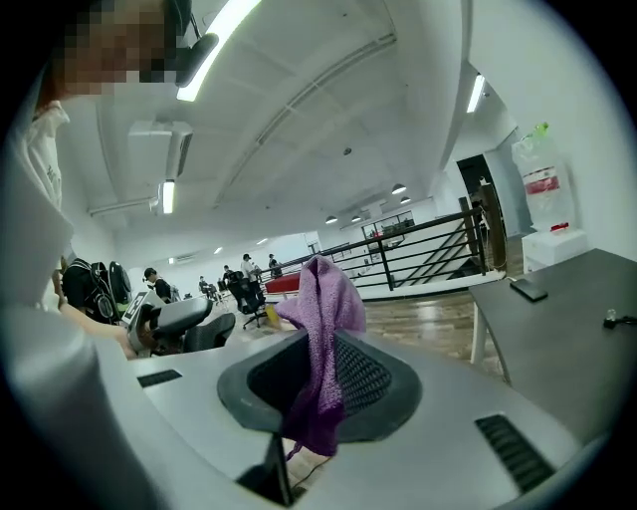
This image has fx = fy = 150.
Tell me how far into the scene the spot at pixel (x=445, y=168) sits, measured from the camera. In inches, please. That's 115.4 in.
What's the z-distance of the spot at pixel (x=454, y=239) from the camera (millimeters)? The camera is 2673 mm from the spot at pixel (x=454, y=239).
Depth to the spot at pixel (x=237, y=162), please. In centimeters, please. Approximately 269.7 cm.
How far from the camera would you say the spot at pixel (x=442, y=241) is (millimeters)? Maybe 2828 mm.
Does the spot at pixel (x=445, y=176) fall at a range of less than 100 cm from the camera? no
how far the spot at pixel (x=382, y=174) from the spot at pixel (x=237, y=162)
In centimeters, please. Approximately 456.4 cm.
